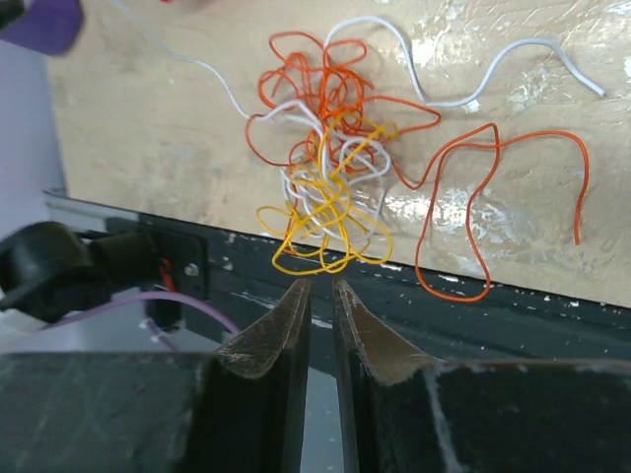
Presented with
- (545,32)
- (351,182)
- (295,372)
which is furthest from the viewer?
(351,182)

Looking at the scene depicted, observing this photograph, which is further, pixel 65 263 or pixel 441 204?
pixel 65 263

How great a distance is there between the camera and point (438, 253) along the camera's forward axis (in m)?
0.264

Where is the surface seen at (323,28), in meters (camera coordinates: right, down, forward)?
(0.000, -0.153, 0.275)

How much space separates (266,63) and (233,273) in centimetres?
19.8

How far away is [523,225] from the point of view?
22.9 cm

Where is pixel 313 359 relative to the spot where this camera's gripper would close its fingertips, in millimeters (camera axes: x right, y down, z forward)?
(-8, 86, 196)

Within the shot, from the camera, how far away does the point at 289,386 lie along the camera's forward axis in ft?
0.246

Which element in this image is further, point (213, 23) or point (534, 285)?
point (213, 23)

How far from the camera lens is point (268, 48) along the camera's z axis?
308 mm

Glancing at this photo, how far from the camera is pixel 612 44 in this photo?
0.616 ft

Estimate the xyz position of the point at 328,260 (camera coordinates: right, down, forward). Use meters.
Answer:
(0.004, 0.015, 0.317)

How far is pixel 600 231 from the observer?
0.207 metres

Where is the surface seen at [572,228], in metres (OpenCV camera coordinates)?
(0.139, -0.008, 0.215)

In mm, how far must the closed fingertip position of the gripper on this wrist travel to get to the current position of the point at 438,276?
141

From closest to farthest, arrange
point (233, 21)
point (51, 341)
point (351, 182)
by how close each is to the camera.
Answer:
1. point (351, 182)
2. point (233, 21)
3. point (51, 341)

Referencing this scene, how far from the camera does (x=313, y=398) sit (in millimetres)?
356

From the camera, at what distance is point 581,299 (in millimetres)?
220

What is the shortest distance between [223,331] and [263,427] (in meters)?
0.378

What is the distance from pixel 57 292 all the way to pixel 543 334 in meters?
0.385

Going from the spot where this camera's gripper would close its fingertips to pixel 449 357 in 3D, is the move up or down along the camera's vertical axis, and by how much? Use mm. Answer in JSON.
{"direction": "down", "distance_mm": 62}

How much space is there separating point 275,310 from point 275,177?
239 mm

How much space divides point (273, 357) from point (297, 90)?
0.869ft

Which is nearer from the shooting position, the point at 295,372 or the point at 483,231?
the point at 295,372

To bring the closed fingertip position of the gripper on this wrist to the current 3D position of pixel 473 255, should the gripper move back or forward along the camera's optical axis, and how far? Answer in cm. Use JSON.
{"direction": "forward", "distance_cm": 10.1}

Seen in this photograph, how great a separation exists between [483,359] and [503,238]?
8.2 cm

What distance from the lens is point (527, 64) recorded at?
20.9 cm
